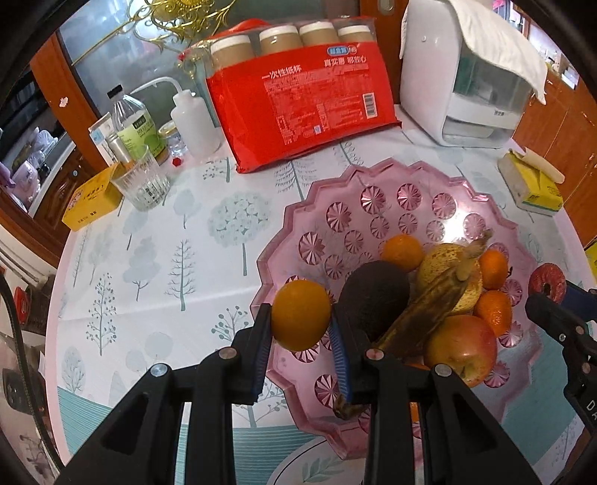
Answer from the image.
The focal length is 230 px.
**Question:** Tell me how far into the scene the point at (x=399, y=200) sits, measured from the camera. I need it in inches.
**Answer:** 8.9 in

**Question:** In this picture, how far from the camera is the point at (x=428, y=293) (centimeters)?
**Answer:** 14.2 cm

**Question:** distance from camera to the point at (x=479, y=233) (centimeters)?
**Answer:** 19.4 cm

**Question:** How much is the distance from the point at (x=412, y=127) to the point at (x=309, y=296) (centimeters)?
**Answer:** 41.8 cm

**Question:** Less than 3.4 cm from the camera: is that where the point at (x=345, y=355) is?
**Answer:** no

